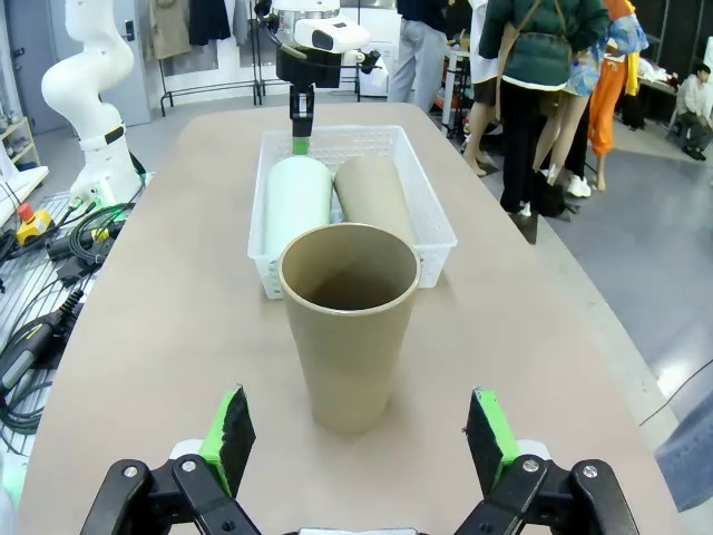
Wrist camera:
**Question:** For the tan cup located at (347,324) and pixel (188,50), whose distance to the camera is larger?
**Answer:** pixel (188,50)

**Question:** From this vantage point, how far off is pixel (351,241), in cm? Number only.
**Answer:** 27.5

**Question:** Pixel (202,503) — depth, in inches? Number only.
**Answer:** 3.1

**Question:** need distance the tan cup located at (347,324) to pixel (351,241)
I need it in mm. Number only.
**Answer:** 77

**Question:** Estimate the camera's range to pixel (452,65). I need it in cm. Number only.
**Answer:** 260.9

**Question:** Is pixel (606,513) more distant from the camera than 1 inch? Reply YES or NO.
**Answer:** YES

